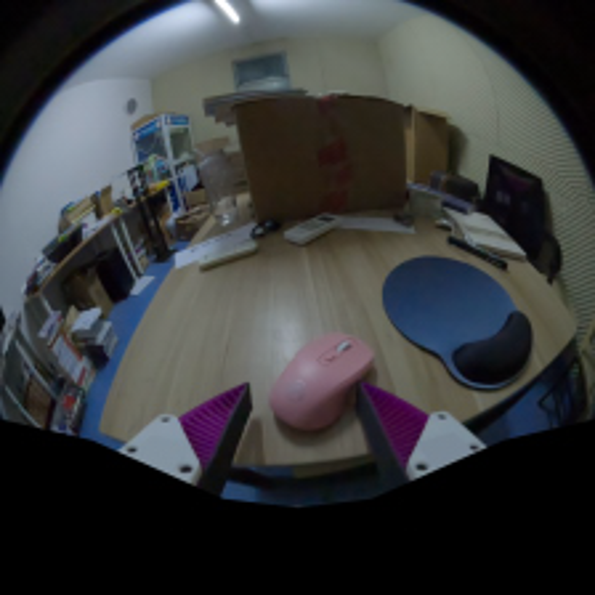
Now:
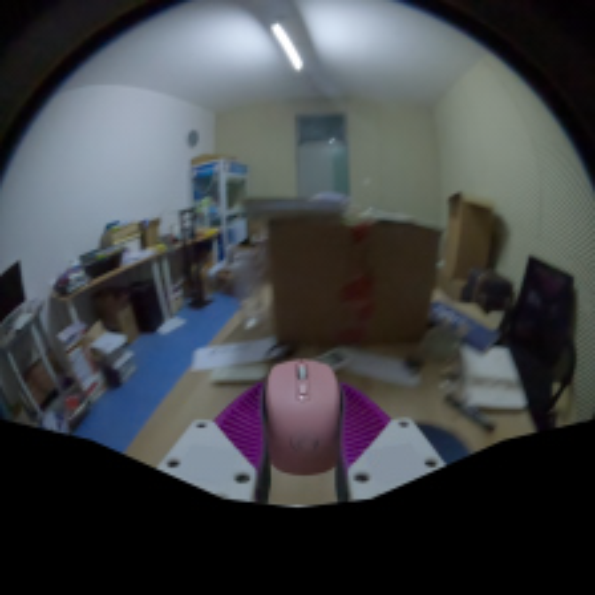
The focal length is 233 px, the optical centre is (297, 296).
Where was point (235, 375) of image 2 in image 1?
[223, 255]
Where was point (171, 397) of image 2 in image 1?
[156, 298]
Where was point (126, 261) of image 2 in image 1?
[86, 235]
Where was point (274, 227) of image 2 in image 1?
[240, 109]
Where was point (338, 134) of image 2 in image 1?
[278, 70]
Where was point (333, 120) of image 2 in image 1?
[272, 59]
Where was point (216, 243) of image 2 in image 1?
[169, 194]
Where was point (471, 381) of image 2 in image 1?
[465, 228]
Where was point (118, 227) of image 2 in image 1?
[72, 207]
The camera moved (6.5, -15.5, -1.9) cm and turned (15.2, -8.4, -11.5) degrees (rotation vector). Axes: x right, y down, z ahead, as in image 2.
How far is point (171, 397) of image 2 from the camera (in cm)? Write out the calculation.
Match in image 1: (156, 298)
Lens distortion: too large to triangulate
Depth ~ 40.8 cm
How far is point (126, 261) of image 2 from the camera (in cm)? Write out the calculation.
Match in image 1: (86, 235)
Lens distortion: too large to triangulate
Depth ~ 170.5 cm
